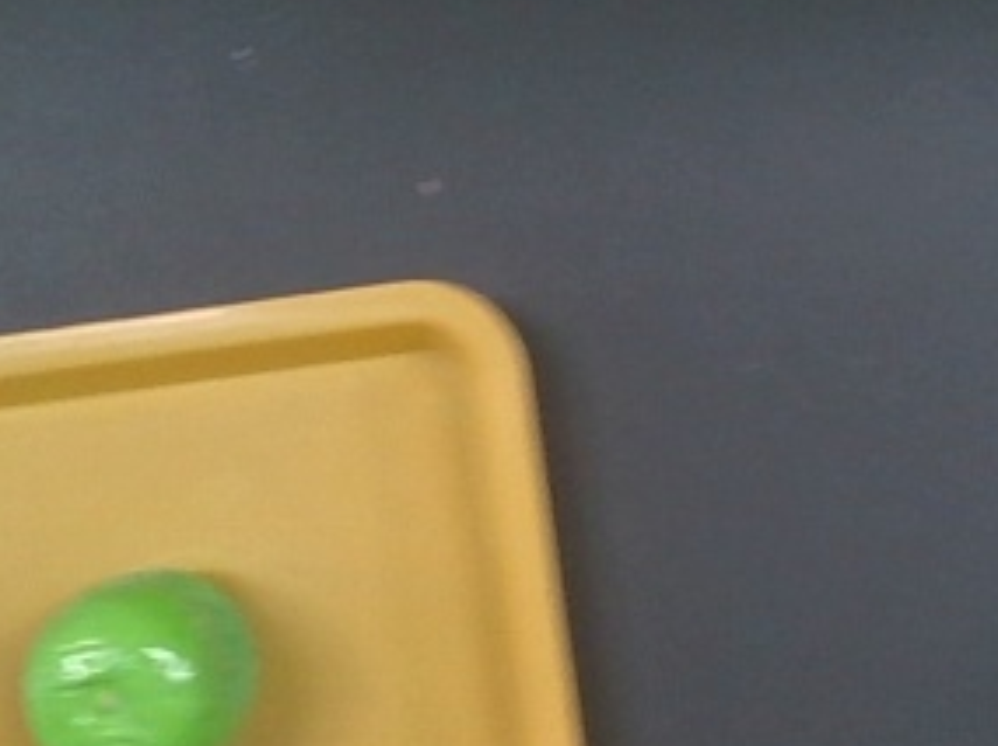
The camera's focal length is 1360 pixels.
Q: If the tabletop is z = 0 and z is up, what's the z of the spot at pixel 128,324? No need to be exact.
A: approx. 26 millimetres
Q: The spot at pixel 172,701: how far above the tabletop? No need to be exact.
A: approx. 58 millimetres
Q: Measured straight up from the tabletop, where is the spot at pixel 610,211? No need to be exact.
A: approx. 0 millimetres
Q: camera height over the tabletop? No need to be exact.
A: approx. 509 millimetres
